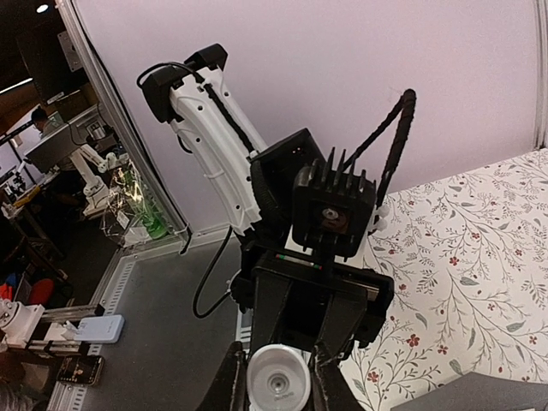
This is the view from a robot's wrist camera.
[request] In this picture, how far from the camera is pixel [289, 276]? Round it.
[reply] Approx. 17 cm.
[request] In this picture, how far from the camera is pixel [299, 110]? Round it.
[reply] Approx. 58 cm.
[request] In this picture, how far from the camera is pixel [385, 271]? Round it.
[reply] Approx. 47 cm.
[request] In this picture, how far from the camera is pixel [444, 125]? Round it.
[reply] Approx. 59 cm.
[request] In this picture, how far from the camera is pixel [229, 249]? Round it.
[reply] Approx. 65 cm.
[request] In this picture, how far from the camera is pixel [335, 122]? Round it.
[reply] Approx. 59 cm.
